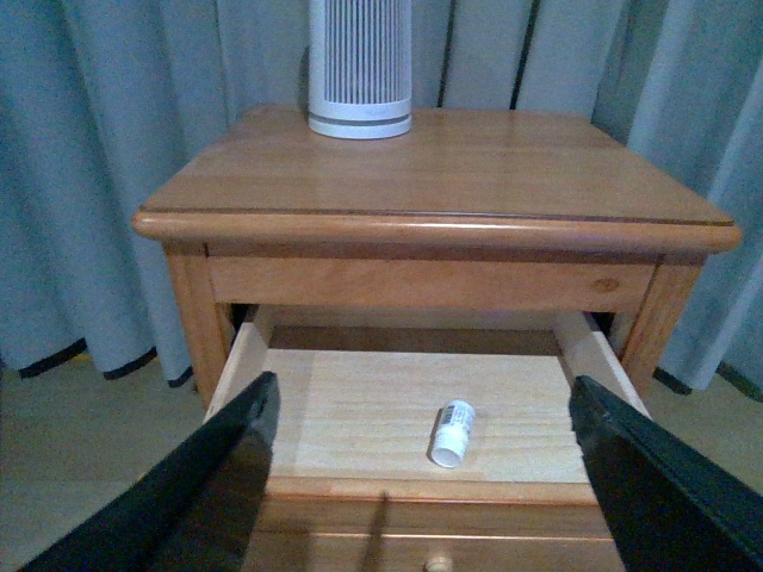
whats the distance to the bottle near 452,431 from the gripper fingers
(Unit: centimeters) 33.6 centimeters
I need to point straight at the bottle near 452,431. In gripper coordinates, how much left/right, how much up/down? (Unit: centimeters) right by 5.4 centimeters, down by 24.5 centimeters
